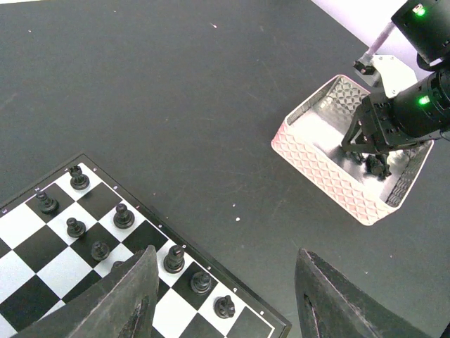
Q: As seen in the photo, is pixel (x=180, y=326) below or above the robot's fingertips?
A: Below.
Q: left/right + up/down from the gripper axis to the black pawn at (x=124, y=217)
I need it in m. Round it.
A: 0.10 m left; 0.08 m down.
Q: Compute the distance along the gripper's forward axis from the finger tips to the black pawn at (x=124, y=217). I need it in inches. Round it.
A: 6 in.
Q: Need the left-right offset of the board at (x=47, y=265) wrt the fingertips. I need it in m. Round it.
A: 0.16 m left.
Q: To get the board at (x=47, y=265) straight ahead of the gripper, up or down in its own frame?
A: Down.
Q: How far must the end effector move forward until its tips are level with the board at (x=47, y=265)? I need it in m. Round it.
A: 0.10 m.
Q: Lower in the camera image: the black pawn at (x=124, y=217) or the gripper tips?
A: The gripper tips.
